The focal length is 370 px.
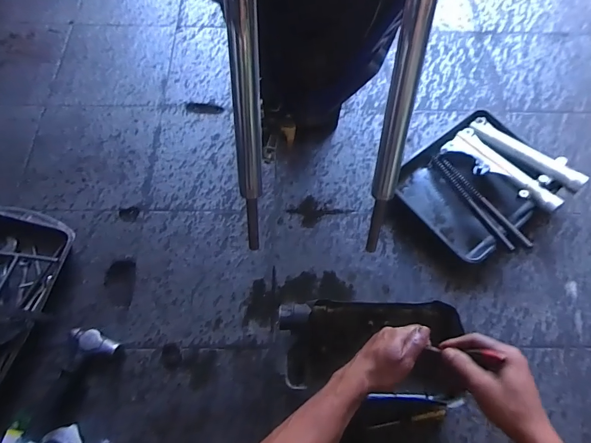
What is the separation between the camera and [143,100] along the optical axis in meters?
0.956

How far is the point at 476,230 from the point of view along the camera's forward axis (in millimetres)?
841

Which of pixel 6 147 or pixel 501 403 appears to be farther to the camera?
pixel 6 147

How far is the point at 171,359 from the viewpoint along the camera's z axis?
0.709 meters

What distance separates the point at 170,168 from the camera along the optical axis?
0.881 meters

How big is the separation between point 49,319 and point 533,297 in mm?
987

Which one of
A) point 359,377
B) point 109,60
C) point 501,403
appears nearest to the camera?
point 501,403

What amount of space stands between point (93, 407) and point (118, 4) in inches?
42.45

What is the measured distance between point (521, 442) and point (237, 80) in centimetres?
47.0

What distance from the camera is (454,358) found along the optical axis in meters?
0.451

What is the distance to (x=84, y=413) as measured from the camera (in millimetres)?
671

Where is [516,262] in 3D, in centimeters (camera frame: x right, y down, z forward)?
(48.4, 8.9, 80.7)

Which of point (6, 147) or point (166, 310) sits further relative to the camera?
point (6, 147)

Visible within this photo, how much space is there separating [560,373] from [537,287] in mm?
171

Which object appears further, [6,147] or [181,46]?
[181,46]

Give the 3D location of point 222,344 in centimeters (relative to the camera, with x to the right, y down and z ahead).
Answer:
(-14.4, 24.2, 72.7)

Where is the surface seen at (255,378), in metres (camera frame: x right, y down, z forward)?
(-0.077, 0.300, 0.706)

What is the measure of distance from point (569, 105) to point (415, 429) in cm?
91.3

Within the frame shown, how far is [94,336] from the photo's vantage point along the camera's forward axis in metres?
0.699

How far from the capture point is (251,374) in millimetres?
709

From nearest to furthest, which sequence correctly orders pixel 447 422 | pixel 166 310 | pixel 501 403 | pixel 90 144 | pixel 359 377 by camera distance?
pixel 501 403
pixel 359 377
pixel 447 422
pixel 166 310
pixel 90 144

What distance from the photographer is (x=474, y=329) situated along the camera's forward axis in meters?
0.750

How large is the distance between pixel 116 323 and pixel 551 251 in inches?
37.01
